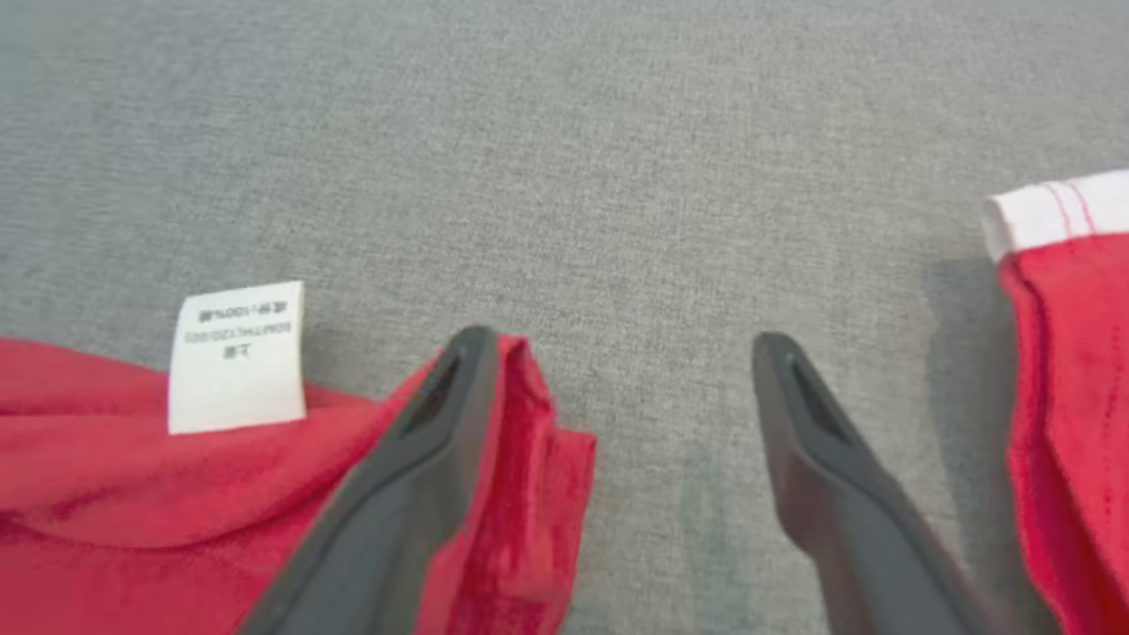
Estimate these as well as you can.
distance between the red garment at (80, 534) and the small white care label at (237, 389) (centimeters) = 4.3
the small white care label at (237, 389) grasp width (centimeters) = 2.6
